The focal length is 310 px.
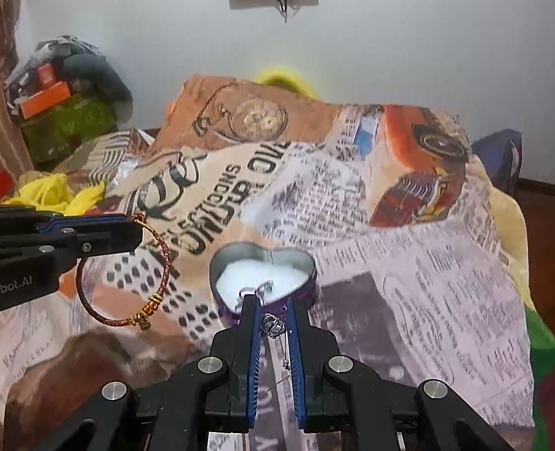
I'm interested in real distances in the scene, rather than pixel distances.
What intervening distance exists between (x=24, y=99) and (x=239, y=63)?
3.759ft

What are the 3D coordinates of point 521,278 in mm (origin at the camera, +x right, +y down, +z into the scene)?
(362, 76, 343)

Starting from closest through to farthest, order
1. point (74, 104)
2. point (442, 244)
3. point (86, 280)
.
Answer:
point (86, 280), point (442, 244), point (74, 104)

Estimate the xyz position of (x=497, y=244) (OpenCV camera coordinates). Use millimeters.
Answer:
(302, 24, 343)

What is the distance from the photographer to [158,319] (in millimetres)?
233

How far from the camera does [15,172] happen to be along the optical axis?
1.297m

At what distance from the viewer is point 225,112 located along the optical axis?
0.648 meters

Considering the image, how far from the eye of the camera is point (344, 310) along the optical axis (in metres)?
0.264

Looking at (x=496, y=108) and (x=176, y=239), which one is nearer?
(x=176, y=239)

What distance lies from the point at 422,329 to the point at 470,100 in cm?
143.7

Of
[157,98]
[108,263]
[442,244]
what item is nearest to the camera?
[108,263]

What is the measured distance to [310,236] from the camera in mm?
360

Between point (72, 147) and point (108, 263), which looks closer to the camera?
point (108, 263)

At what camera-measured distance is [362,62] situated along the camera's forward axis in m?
1.233

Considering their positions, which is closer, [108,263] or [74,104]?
[108,263]

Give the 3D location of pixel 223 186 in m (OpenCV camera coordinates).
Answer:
(-0.075, -0.055, 0.425)

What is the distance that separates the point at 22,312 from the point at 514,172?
161.5cm

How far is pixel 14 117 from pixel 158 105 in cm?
87.9

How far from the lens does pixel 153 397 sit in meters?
0.065

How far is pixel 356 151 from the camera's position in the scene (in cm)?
61.7

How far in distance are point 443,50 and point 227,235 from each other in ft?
4.469

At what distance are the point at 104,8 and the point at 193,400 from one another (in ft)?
6.329

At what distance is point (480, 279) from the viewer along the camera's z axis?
0.274 m
